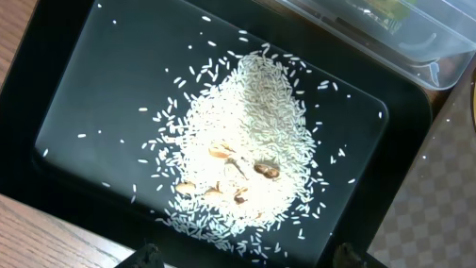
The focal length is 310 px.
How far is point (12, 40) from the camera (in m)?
0.232
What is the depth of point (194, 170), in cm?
24.5
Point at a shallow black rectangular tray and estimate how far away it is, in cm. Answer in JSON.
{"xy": [40, 182], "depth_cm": 23.1}
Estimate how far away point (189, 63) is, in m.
0.238
